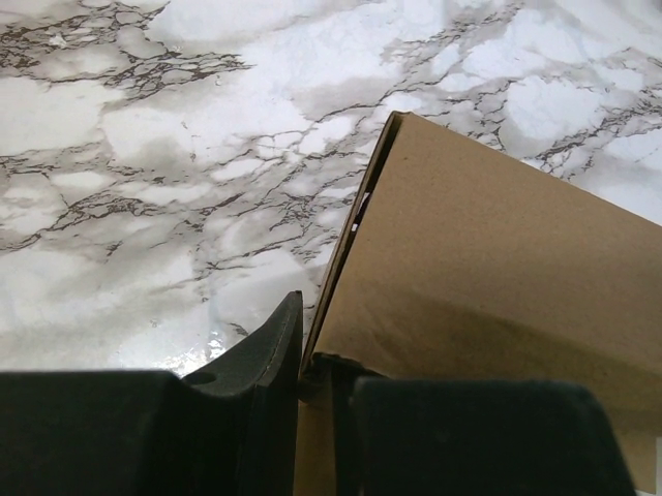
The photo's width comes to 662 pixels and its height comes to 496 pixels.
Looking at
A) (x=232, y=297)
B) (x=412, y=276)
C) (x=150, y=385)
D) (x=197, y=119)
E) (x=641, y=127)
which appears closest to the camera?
(x=150, y=385)

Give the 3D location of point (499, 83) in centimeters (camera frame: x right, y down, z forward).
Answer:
(9.6, -9.9, 23.3)

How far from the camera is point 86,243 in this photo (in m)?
0.17

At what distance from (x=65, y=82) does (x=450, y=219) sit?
20.3cm

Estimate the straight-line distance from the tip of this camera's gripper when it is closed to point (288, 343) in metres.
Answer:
0.05

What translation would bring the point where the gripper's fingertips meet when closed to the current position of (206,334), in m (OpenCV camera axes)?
(-0.045, 0.014, 0.014)

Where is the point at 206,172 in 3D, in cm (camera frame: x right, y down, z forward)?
(-5.9, -3.7, 18.6)

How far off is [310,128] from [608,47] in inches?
8.25

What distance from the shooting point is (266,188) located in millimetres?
188

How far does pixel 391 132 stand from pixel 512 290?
0.134 ft

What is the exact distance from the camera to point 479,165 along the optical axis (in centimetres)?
7.8

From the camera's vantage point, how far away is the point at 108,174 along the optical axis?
0.585ft

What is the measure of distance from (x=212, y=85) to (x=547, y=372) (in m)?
0.20

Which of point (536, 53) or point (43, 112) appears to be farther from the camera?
point (536, 53)

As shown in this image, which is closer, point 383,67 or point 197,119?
point 197,119

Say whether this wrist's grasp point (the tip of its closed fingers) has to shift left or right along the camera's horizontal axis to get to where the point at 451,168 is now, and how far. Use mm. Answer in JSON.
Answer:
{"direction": "right", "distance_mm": 29}

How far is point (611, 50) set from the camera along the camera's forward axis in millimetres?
258

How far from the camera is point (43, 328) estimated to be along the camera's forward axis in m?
0.15

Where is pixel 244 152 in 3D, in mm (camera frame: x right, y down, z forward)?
(-42, -48, 192)

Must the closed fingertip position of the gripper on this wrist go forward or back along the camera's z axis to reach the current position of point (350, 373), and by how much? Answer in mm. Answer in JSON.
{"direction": "back", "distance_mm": 75}

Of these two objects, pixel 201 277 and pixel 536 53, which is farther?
pixel 536 53

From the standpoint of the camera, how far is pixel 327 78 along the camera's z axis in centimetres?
21.4

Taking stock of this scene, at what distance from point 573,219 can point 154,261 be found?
0.15m

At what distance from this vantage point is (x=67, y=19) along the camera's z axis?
0.657 feet

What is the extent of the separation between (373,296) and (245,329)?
11.4 cm

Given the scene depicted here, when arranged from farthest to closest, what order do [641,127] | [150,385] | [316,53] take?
[641,127] > [316,53] > [150,385]

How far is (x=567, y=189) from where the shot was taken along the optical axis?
7.6 cm
